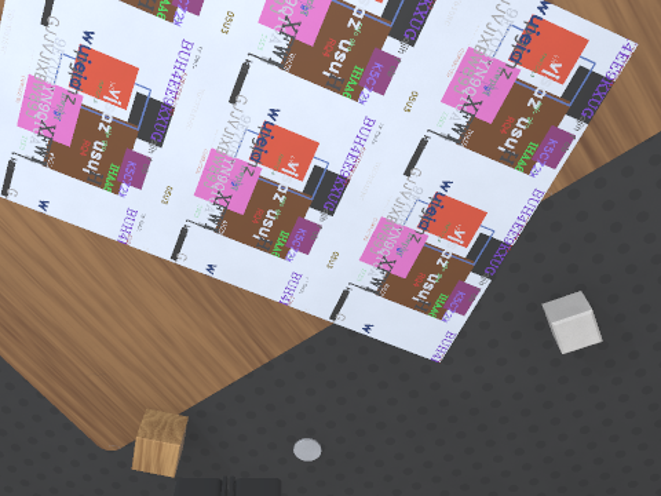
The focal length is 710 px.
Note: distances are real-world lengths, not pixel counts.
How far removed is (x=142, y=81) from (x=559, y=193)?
231 mm

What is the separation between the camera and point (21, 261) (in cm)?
41.2

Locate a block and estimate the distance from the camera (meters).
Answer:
(572,323), 0.400 meters

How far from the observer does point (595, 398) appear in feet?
1.483

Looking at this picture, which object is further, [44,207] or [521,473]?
[521,473]

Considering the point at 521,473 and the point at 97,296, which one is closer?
the point at 97,296

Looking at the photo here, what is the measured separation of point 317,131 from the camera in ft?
1.230

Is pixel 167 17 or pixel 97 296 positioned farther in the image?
pixel 97 296

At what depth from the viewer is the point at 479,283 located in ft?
1.361

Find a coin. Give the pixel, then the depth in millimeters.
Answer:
(307, 449), 472 millimeters

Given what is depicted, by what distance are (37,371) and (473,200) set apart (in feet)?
0.961

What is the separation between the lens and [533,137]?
37.5 centimetres

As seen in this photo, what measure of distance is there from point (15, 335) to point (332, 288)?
202mm

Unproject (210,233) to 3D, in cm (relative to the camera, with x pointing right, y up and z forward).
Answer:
(-6.9, 0.8, 40.3)

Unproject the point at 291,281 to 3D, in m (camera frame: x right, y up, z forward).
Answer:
(-0.023, -0.020, 0.416)

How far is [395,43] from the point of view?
0.354m

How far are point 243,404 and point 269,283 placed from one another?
0.307 feet

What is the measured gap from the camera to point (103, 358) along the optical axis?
443mm

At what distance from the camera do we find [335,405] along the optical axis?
45.8 cm
